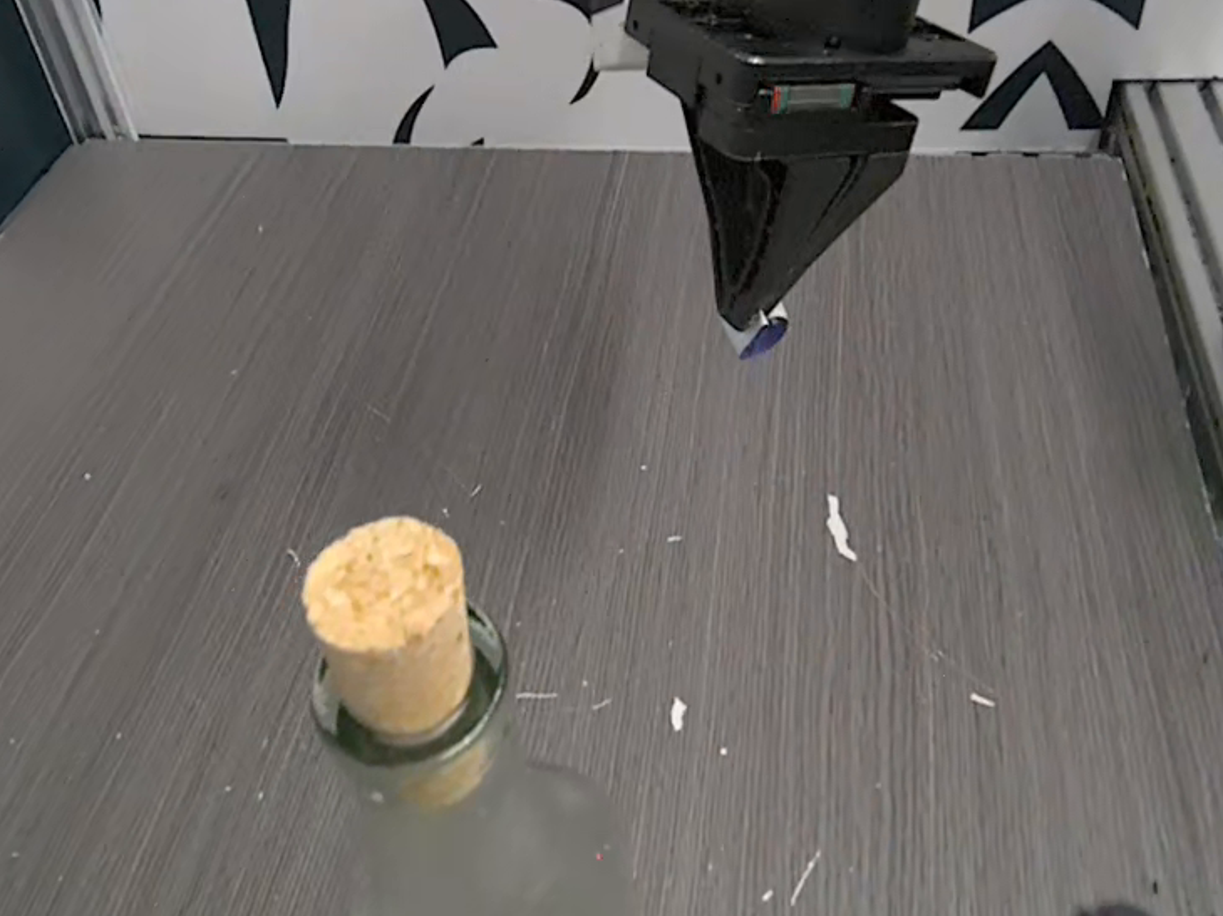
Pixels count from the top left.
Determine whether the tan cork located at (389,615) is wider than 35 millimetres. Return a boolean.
False

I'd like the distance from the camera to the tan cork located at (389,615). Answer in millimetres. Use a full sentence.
Measured from the camera, the tan cork located at (389,615) is 148 millimetres away.

